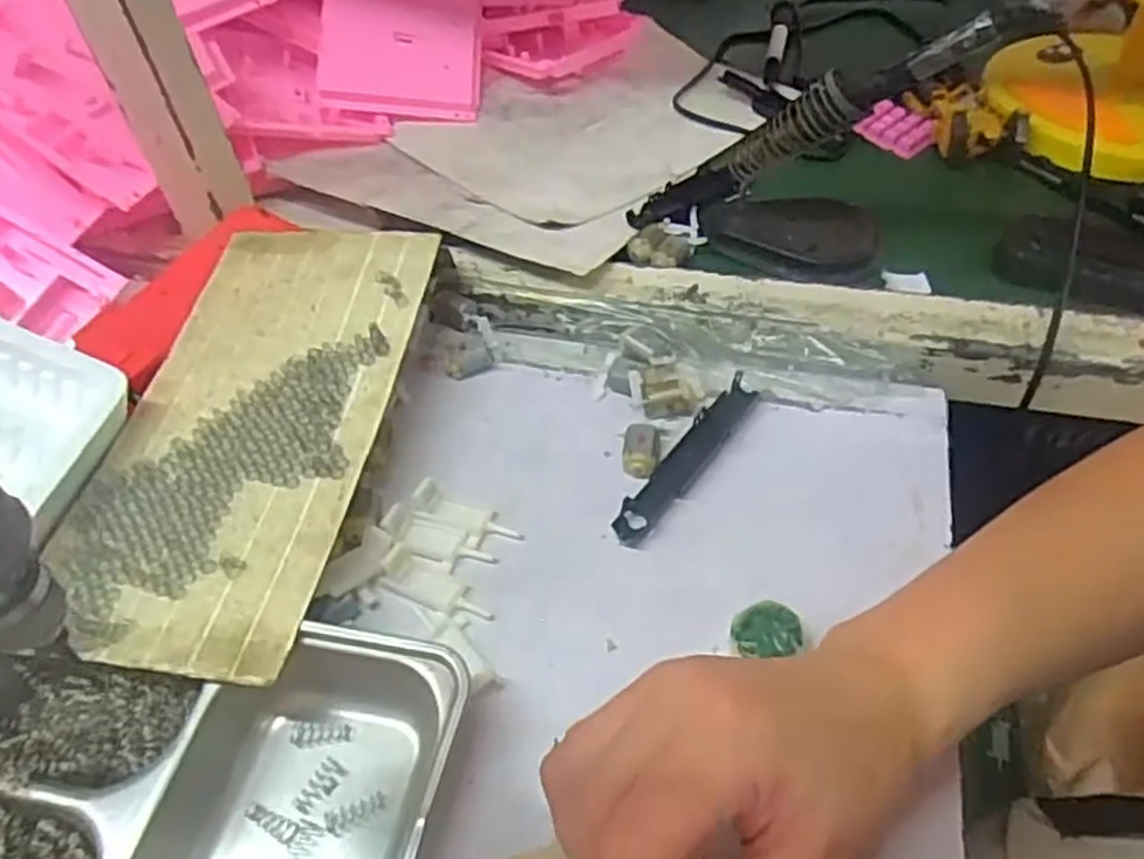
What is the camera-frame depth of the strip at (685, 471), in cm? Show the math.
Opposite edges: (749, 389), (618, 541)
Physical size across the line of sight ≈ 11.0 cm
Apparent size = sqrt((749 - 618)^2 + (541 - 389)^2) = 201 px
Focal length ≈ 830 px
Distance from the camera = focal length * physical size / apparent size = 830 * 11.0 / 201 = 45.4 cm
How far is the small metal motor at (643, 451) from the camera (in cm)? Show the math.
Opposite edges: (641, 422), (641, 479)
Physical size across the line of sight ≈ 3.1 cm
Apparent size = 479 - 422 = 57 px
Distance from the camera = focal length * physical size / apparent size = 830 * 3.1 / 57 = 45.1 cm
